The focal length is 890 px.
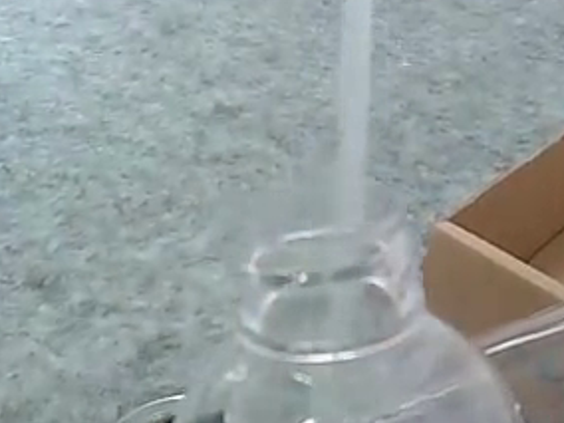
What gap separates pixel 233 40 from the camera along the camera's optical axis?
58.0 cm

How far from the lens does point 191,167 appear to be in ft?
1.545

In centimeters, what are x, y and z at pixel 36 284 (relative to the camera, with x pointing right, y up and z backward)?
(-10.3, -3.2, -39.6)

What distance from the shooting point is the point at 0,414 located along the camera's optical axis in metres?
0.337

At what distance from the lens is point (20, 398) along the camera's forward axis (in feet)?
1.126

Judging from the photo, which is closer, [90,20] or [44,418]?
[44,418]

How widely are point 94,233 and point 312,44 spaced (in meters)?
0.223

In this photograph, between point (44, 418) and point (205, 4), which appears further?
point (205, 4)

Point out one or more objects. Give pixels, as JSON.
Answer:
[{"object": "clear bottle", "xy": [336, 376]}]

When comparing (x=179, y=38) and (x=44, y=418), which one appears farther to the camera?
(x=179, y=38)

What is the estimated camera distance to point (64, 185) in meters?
0.455

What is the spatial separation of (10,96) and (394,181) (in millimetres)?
216

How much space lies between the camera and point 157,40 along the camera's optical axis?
0.575 meters

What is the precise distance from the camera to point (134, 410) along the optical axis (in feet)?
1.114

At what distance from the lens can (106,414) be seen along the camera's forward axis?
337mm

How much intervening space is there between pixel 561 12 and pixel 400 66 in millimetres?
147

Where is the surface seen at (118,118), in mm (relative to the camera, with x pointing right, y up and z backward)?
(-88, 50, -506)

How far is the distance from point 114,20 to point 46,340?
284 millimetres
